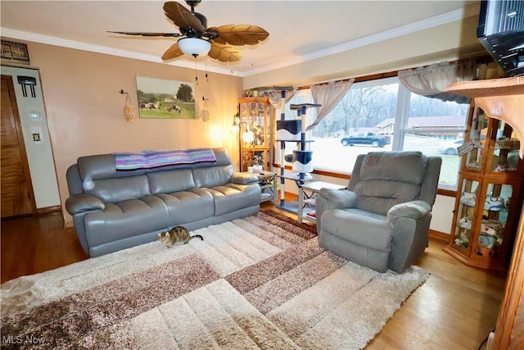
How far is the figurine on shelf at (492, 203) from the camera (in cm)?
228.9
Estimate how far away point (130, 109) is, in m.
3.58
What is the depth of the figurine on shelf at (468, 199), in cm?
245.5
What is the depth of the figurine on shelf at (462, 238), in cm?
253.7
